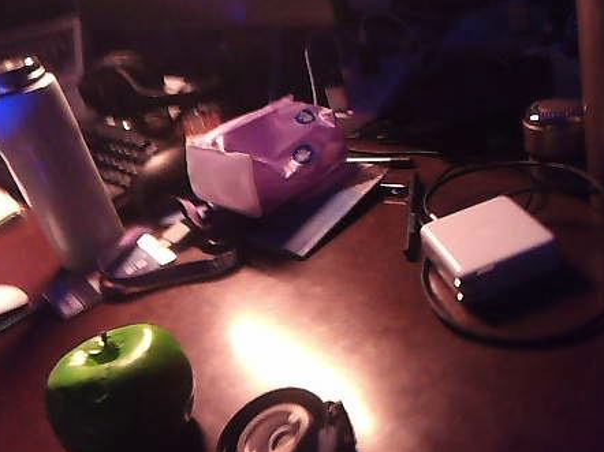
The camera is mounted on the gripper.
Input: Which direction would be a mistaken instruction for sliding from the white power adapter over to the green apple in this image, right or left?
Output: right
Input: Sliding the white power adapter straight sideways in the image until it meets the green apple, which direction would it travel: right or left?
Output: left
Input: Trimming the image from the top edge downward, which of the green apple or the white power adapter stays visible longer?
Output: the green apple
